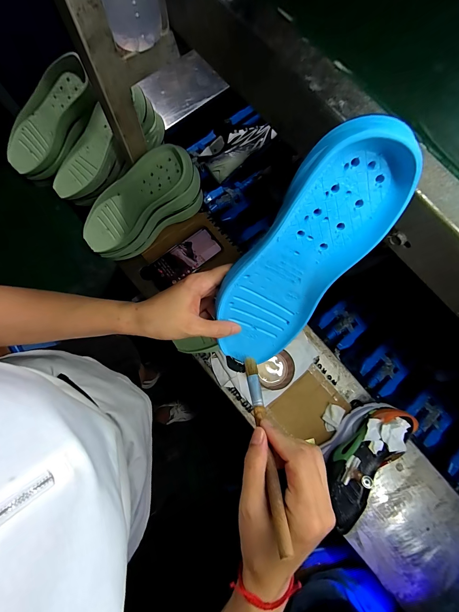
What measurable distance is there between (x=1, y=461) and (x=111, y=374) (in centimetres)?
25.4

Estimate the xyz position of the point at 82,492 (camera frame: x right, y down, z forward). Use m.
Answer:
(-0.104, 0.132, 0.193)

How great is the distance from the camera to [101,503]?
198 millimetres

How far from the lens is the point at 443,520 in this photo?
0.553m

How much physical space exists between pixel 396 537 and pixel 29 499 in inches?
26.94

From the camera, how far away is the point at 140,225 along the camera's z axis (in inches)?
20.68

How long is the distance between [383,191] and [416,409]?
60.2cm

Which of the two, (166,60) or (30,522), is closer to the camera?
(30,522)

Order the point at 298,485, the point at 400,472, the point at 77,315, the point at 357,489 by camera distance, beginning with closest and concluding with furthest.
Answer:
the point at 298,485 < the point at 77,315 < the point at 357,489 < the point at 400,472

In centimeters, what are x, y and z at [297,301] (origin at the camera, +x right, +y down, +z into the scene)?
(7.1, -0.4, 28.4)

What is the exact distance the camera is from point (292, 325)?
11.84 inches

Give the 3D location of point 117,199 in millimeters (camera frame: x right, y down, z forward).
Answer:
(-218, -209, 533)

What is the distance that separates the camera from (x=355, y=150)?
195 millimetres

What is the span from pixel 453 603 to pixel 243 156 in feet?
3.480

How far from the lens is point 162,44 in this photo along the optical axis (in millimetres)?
371

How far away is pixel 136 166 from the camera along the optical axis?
0.499 meters

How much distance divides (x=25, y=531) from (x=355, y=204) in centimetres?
32.0

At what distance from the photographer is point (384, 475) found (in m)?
0.564

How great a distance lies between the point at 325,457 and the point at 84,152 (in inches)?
30.14

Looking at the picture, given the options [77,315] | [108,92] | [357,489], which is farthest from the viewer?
[357,489]

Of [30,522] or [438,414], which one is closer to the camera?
[30,522]

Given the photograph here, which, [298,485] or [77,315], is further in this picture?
[77,315]

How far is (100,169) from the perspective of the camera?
0.531 metres
